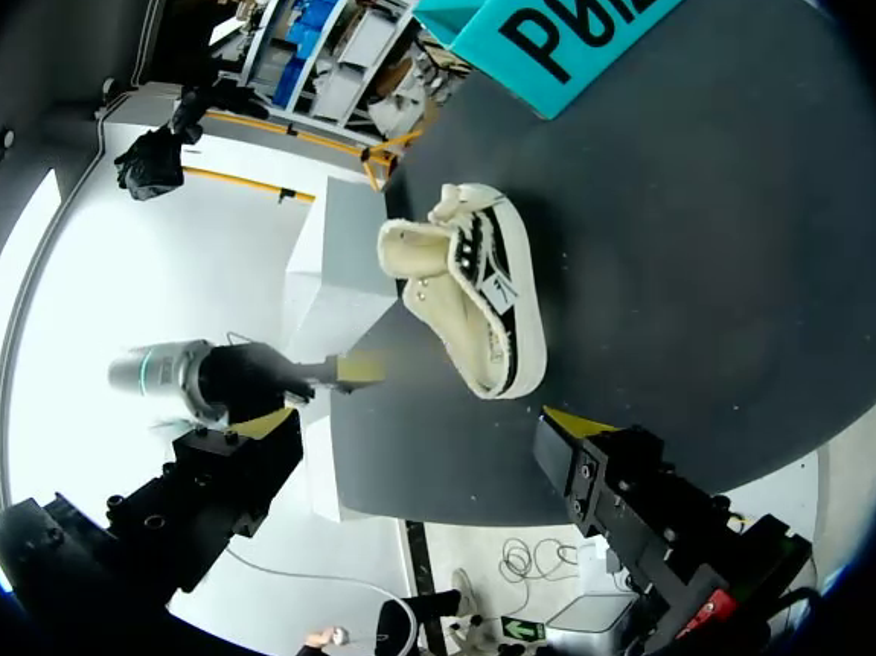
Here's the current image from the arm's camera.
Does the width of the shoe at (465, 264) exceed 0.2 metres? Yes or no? no
